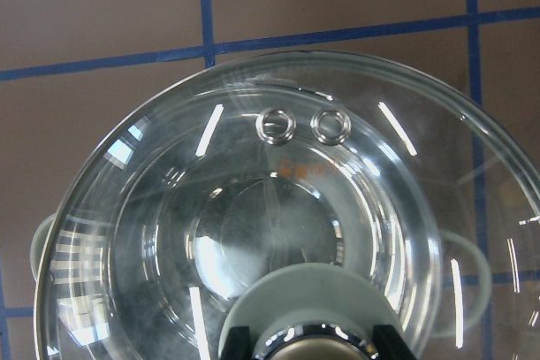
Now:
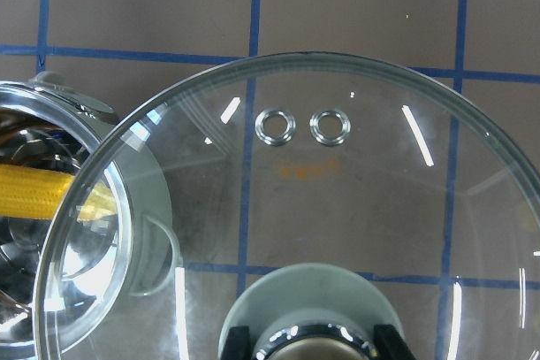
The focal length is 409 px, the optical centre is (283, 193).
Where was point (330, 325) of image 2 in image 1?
moved
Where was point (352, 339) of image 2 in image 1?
moved
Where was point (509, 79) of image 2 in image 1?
out of view
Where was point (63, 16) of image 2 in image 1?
[229, 3]
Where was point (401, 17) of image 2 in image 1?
out of view
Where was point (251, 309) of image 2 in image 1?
moved
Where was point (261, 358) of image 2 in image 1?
moved
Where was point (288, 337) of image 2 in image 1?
moved
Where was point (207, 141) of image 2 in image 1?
out of view
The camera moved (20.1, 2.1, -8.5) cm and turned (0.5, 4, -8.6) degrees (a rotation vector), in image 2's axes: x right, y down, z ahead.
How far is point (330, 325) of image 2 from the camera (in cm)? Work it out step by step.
In image 1: it moved, so can't triangulate
Depth ≈ 13.3 cm
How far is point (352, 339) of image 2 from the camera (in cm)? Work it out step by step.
In image 1: it moved, so can't triangulate
Depth ≈ 13.0 cm
